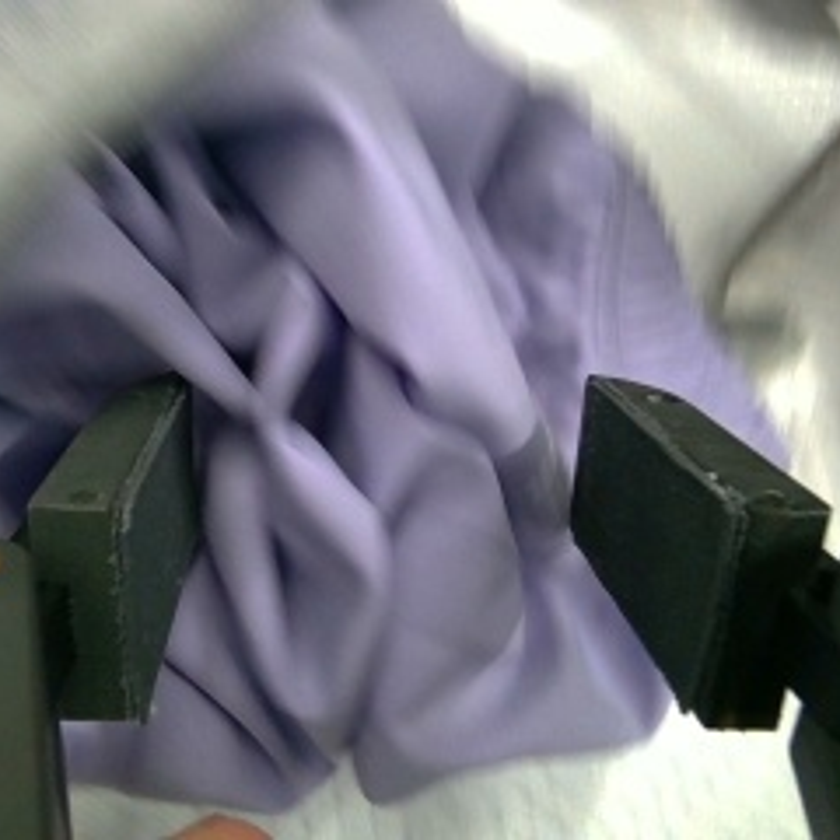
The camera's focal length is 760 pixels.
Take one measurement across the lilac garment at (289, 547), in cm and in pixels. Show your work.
Real size ≈ 12.6 cm
Edges: (130, 790), (574, 114)
Size in pixels = √((574 - 130)² + (790 - 114)²) = 809 px
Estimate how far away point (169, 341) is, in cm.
9.7
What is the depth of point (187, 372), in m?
0.098
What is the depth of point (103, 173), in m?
0.100
